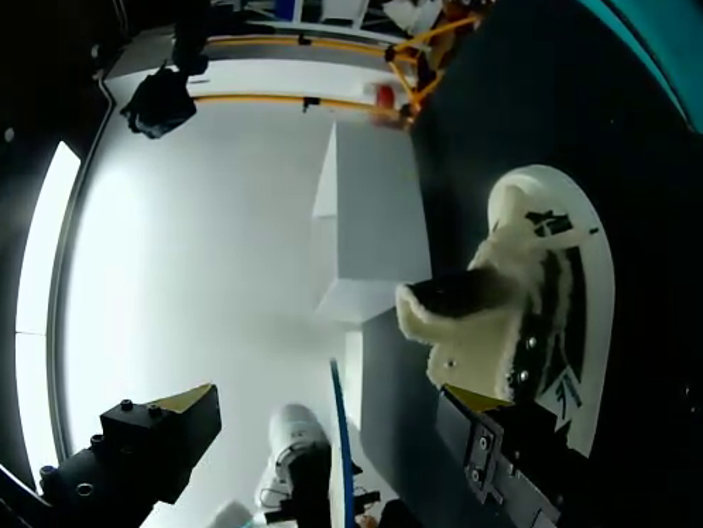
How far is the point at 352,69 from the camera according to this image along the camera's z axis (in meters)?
1.901

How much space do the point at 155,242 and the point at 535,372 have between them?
6.136 ft

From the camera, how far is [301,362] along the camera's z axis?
5.004ft

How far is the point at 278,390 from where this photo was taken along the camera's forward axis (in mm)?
1455

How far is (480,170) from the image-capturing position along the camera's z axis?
0.314 metres

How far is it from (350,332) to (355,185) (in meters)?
1.195

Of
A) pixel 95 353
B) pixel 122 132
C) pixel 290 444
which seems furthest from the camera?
pixel 122 132

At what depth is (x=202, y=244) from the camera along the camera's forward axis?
156.3cm

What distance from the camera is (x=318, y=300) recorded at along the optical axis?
30.05 inches

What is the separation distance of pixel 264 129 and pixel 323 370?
1.611 metres

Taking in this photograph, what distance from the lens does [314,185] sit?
181.3 cm

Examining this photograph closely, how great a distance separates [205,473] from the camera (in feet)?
3.940

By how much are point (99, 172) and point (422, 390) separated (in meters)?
2.404

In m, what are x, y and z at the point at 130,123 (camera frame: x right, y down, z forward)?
(-1.163, -0.795, 1.152)

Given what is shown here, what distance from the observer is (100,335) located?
1276 mm

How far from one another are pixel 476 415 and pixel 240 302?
159.5 centimetres

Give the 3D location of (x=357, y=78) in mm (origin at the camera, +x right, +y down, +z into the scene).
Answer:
(72, -1434, 1985)

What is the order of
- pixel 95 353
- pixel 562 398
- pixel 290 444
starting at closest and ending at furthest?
pixel 562 398
pixel 290 444
pixel 95 353

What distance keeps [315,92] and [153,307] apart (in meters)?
1.949

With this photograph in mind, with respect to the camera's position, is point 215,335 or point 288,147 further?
point 288,147

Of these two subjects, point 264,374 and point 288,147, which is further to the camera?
point 288,147

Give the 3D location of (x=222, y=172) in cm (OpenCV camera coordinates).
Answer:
(-80.3, -59.0, 170.5)

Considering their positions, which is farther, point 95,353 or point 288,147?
point 288,147
